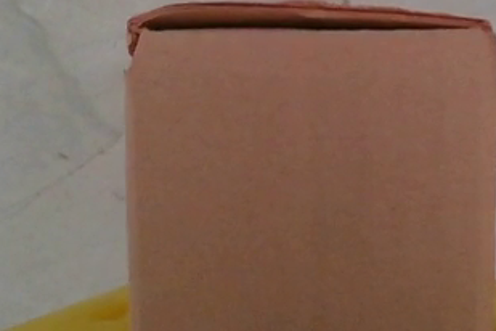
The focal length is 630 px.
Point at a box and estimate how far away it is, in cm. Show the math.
Pixel: (312, 142)
Edges: (129, 231), (493, 231)
Apparent size = 493 − 129 = 364 px
Physical size ≈ 4.0 cm
Depth = focal length × physical size / apparent size = 630 × 4.0 / 364 = 6.9 cm
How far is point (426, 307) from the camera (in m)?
0.07
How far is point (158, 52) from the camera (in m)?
0.07
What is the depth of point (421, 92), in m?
0.07
